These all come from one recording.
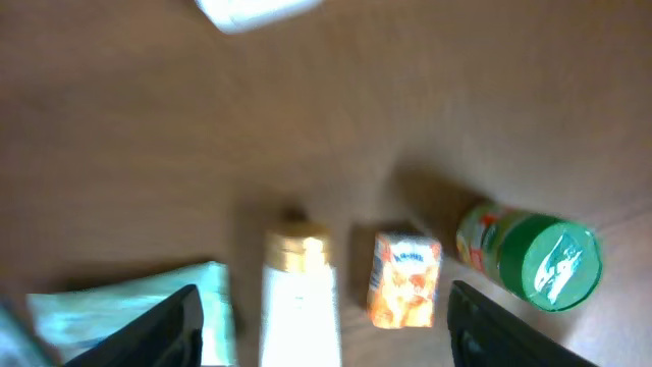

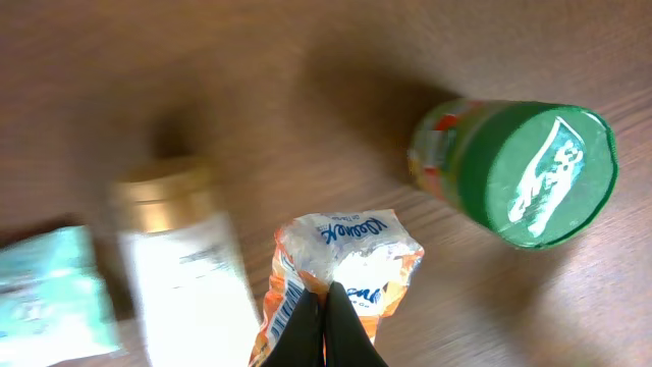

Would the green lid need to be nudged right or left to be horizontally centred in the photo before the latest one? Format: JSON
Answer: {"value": "left"}
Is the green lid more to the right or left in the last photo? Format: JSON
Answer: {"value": "right"}
